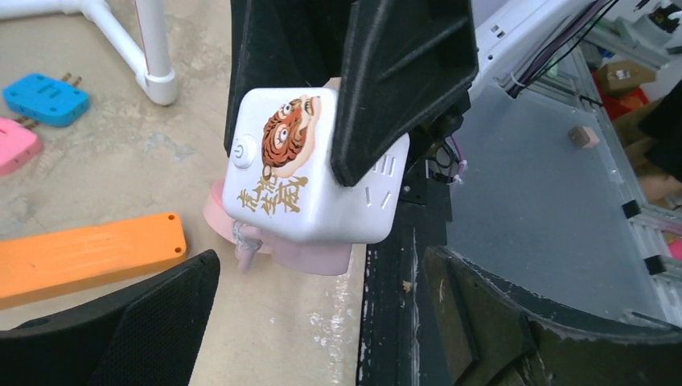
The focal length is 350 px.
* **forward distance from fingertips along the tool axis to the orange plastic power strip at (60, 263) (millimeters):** 72
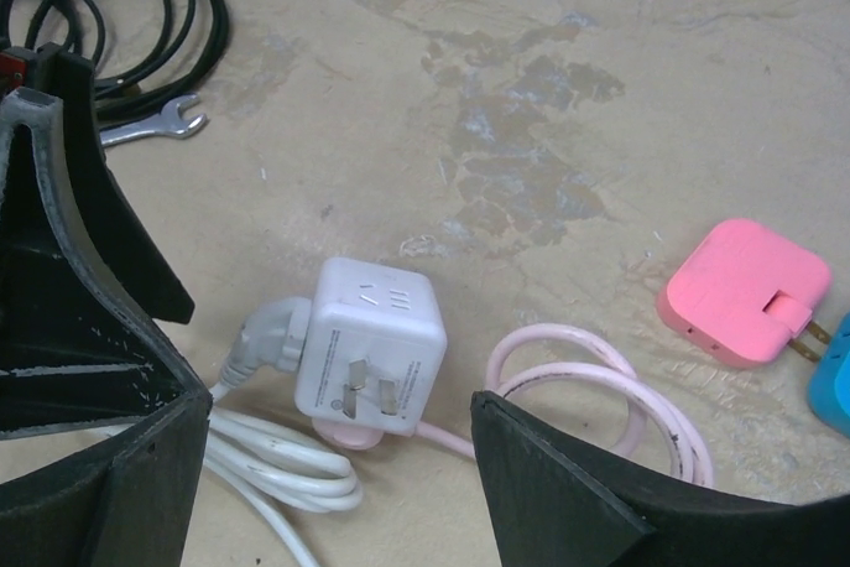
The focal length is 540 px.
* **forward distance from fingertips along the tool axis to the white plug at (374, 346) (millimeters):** 54
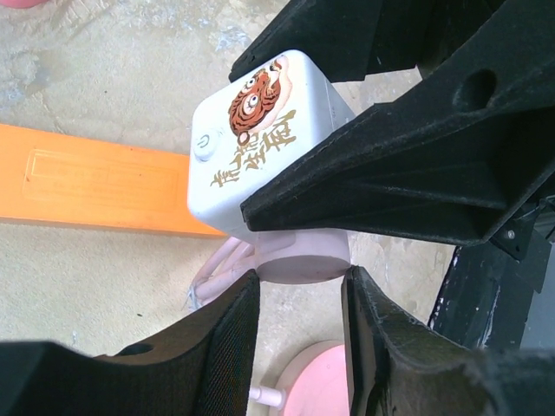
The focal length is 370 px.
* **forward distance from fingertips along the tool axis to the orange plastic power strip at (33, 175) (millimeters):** 66
